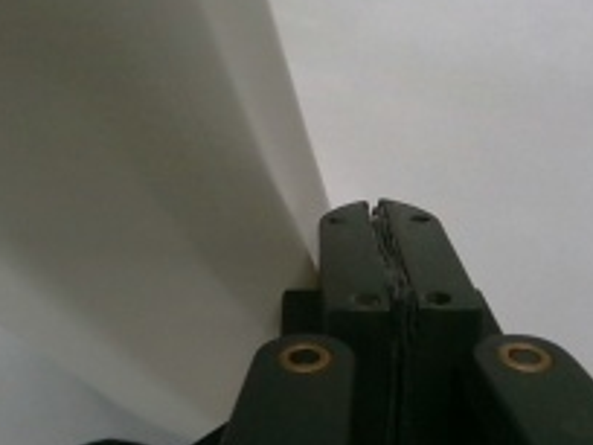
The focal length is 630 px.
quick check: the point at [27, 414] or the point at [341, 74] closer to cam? The point at [27, 414].
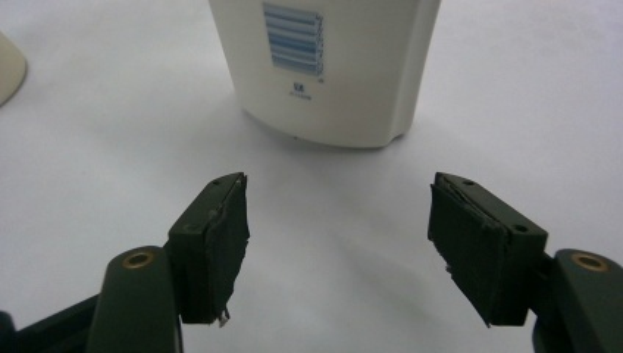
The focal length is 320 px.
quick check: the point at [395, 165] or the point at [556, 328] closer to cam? The point at [556, 328].
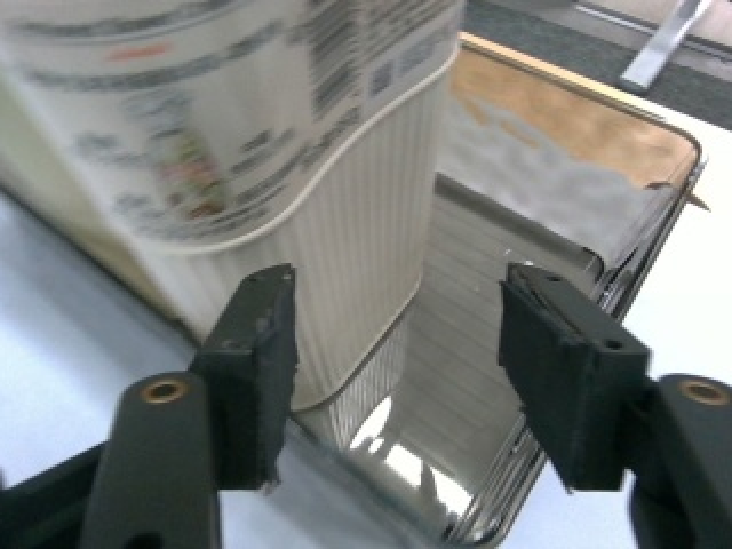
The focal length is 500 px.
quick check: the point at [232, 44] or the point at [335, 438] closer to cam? The point at [232, 44].
